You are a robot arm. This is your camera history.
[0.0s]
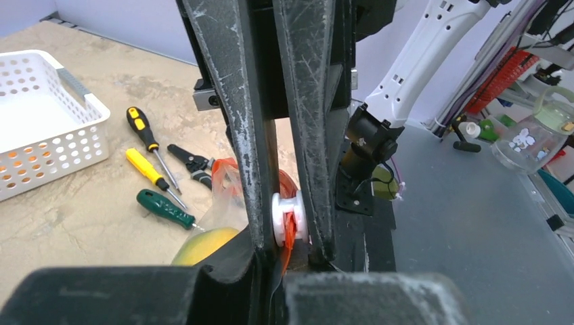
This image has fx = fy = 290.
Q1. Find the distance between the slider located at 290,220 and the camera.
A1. 80 mm

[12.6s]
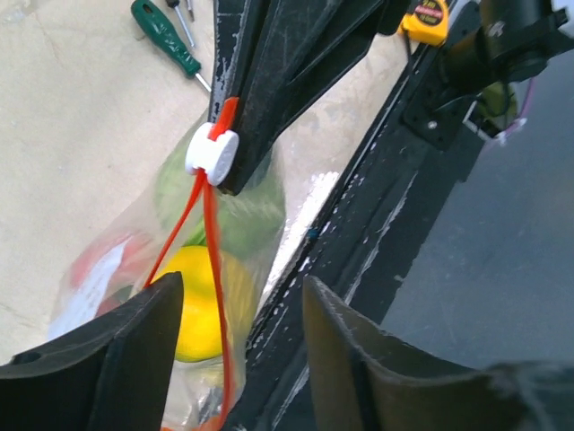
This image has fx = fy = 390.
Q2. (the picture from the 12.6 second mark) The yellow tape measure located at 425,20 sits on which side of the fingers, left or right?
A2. right

